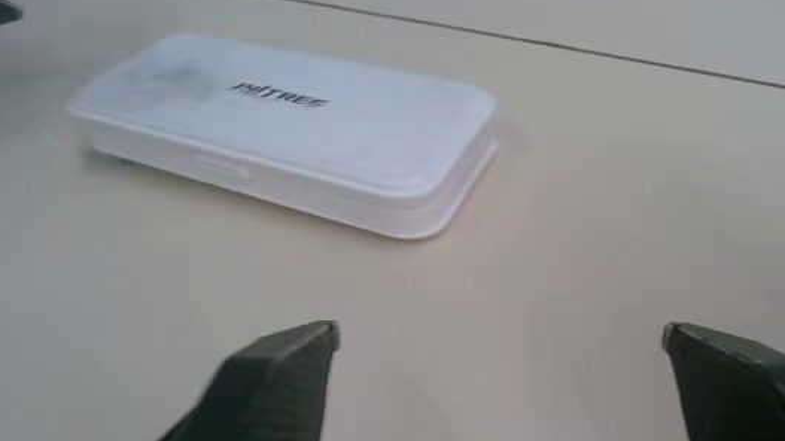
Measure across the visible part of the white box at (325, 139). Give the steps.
True size: about 18.0 cm
Opposite edges: (81, 92), (481, 170)
Apparent size = sqrt((481 - 81)^2 + (170 - 92)^2) = 408 px
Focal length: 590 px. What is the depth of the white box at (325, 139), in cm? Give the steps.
Distance = focal length * true size / apparent size = 590 * 18.0 / 408 = 26.0 cm
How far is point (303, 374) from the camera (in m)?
0.08
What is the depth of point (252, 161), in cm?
22.4
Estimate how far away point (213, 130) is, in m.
0.23
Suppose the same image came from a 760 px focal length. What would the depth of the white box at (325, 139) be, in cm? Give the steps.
Distance = focal length * true size / apparent size = 760 * 18.0 / 408 = 33.5 cm
